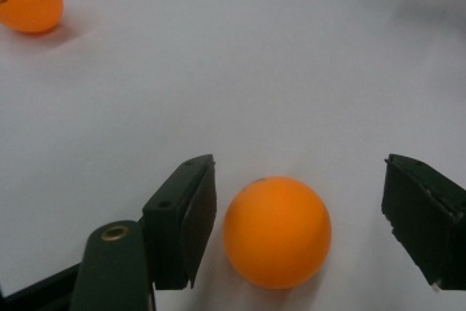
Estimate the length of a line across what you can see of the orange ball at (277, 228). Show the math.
Actual span ~ 3.8 cm
Endpoints: (277, 177), (277, 288)
Span in pixels = 288 - 177 = 111 px
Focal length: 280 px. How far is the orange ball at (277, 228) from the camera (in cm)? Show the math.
Depth = focal length * actual span / span in pixels = 280 * 3.8 / 111 = 9.6 cm
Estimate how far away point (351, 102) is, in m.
0.19
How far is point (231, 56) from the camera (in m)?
0.20
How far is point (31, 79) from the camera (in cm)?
15.5
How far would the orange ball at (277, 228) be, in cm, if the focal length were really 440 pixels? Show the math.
Depth = focal length * actual span / span in pixels = 440 * 3.8 / 111 = 15.1 cm
